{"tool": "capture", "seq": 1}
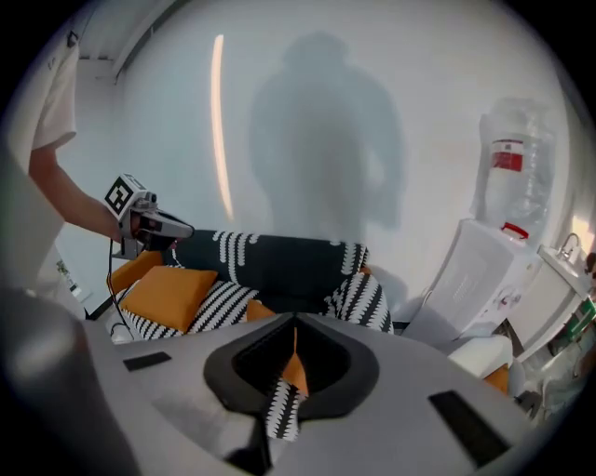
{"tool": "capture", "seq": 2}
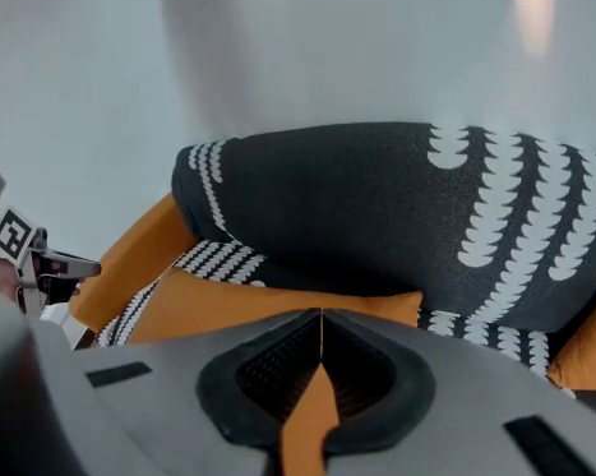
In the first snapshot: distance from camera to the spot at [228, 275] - 76.8 centimetres
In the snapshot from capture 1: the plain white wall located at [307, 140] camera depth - 46.0 centimetres
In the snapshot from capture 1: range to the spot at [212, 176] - 63.9 centimetres
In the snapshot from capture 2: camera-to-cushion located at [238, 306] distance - 29.5 centimetres
